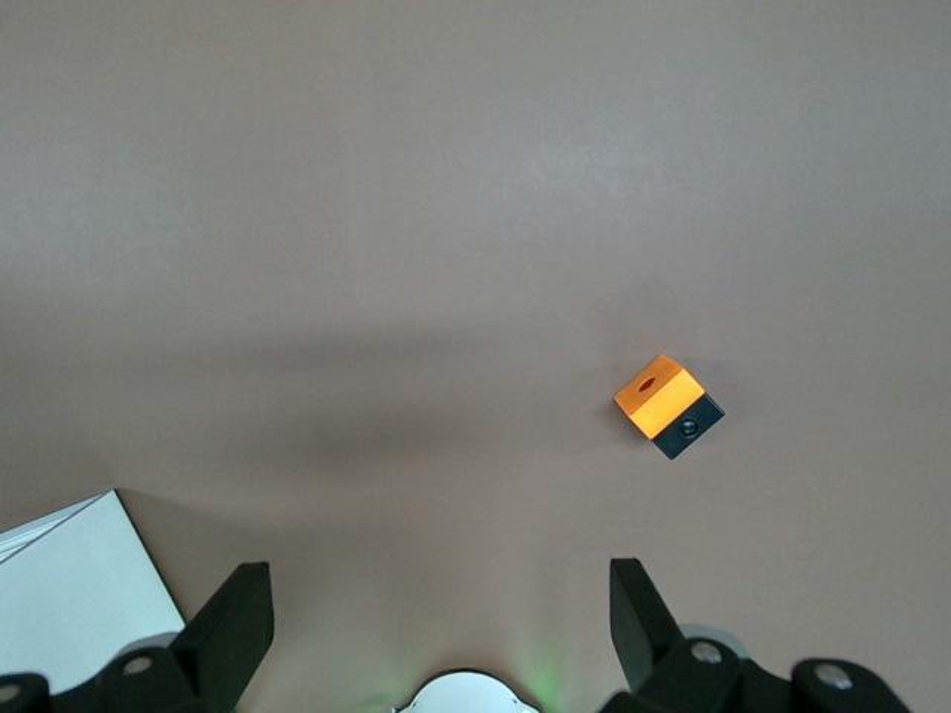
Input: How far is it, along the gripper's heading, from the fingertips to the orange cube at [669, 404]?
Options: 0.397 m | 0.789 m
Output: 0.397 m
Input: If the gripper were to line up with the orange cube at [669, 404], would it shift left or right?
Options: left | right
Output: right
